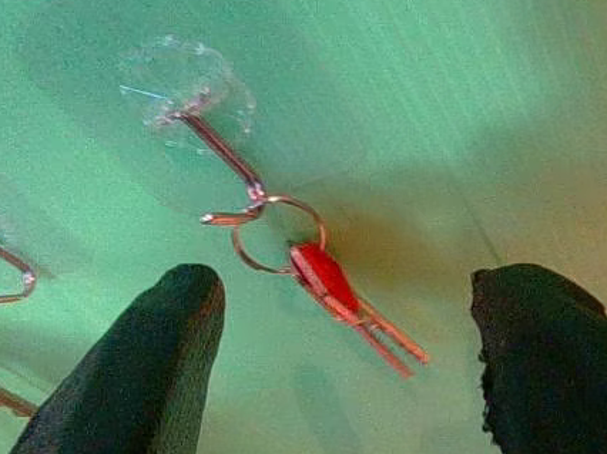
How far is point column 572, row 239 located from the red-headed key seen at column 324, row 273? Around 51 millimeters, point to point.
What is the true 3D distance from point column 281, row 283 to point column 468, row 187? That's roughly 53 millimeters.
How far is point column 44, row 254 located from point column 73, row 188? 35 millimeters
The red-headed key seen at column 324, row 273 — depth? That's 125 millimeters.
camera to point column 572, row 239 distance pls About 115 millimeters from the camera.
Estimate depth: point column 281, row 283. That's 142 millimeters.
